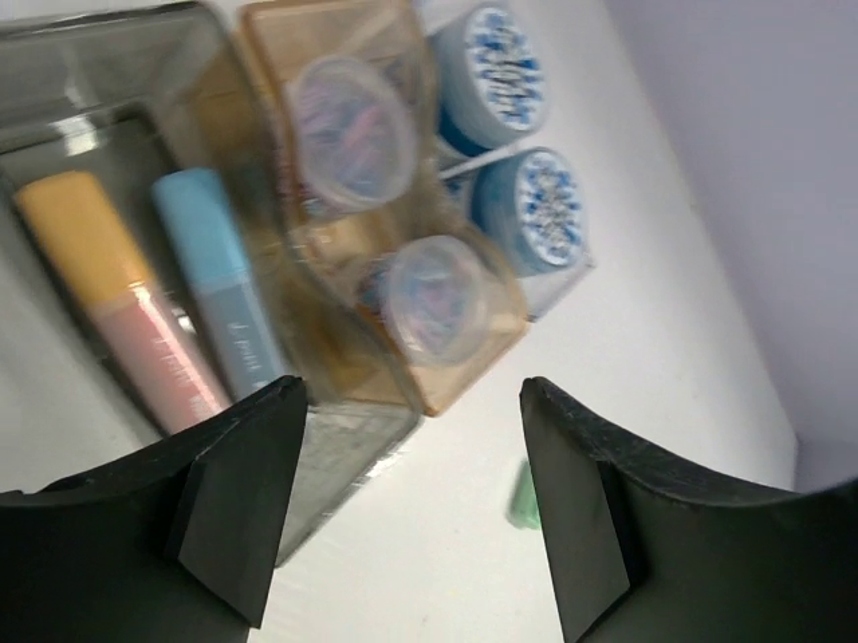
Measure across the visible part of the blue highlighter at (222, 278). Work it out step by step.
Real size: about 2.2 cm
Endpoints: (192, 291), (249, 268)
Apparent size = sqrt((249 - 192)^2 + (291 - 268)^2) = 61 px
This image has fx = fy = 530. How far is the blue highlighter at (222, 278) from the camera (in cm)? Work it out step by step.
Depth = focal length * real size / apparent size = 530 * 2.2 / 61 = 19.1 cm
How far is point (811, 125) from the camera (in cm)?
50.8
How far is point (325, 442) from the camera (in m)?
0.214
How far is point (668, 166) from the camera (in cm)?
52.9
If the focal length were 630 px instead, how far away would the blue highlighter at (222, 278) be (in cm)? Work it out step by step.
Depth = focal length * real size / apparent size = 630 * 2.2 / 61 = 22.7 cm
